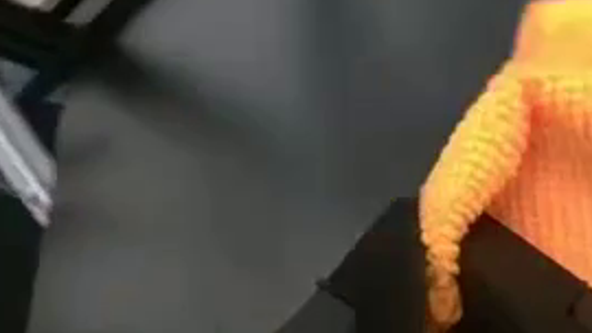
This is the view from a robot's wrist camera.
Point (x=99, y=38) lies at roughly 462 mm from the camera.
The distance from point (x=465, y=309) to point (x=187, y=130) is 265 mm.
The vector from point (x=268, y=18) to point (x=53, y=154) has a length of 207 mm.
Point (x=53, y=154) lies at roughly 455 mm from the camera.
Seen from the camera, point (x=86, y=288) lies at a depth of 365 mm.
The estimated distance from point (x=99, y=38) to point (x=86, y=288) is 174 mm.
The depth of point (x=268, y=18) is 310 mm.
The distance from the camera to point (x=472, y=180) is 95 mm.
